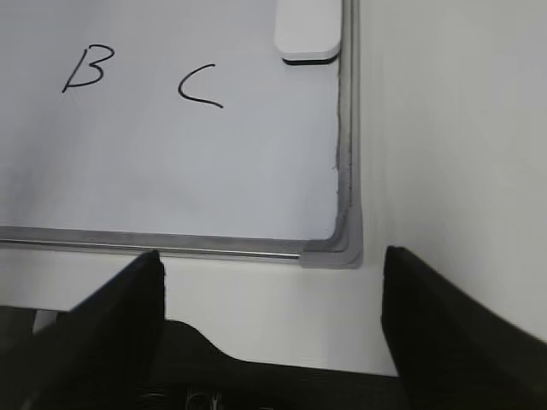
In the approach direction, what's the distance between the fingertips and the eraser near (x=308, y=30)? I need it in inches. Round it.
Around 12 in
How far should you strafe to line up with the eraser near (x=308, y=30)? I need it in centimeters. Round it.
Right 4 cm
